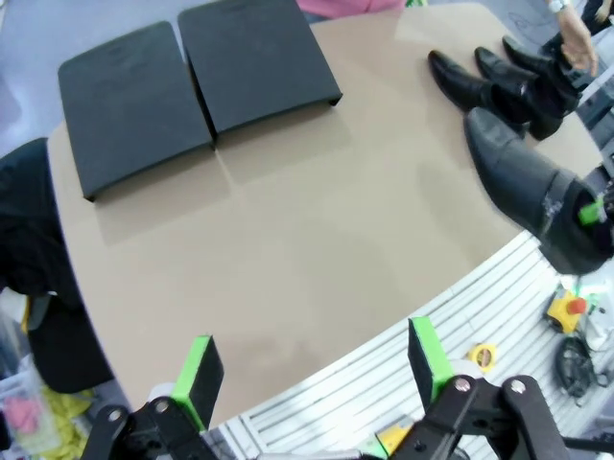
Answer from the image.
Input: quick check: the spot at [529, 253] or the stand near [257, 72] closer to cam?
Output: the stand near [257, 72]
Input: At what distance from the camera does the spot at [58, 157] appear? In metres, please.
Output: 0.504 metres
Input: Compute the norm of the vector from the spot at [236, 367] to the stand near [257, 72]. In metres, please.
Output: 0.446 metres
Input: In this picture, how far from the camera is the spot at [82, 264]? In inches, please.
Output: 18.3 inches
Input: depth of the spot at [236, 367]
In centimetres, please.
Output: 45.9 centimetres
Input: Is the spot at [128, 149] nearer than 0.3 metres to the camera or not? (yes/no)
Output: no
